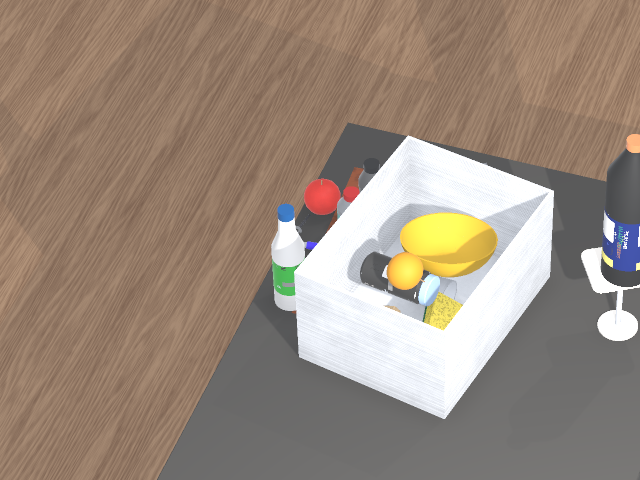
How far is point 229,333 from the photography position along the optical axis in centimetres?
563.5

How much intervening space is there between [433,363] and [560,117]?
1871 mm

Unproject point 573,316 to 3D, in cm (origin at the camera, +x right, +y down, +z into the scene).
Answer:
(46.1, 13.9, 459.4)

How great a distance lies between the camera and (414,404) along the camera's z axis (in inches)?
175.16

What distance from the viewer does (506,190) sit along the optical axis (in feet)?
14.991

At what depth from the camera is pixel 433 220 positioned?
4.612 meters

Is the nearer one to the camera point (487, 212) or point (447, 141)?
point (487, 212)

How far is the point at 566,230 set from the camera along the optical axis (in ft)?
15.583

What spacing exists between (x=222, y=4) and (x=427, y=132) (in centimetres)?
71.2

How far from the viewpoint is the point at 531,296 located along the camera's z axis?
15.132ft

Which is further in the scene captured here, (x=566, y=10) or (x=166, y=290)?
(x=566, y=10)

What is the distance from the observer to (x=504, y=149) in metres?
6.029

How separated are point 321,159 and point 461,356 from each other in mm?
1700

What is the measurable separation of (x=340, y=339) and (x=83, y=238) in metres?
1.545

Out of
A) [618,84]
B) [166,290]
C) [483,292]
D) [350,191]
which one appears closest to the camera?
[483,292]

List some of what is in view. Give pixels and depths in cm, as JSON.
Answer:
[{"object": "bowl", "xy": [449, 243], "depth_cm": 461.1}]

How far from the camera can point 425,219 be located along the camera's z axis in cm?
460.6

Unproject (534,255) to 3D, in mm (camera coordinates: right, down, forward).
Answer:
(386, 28, 4543)
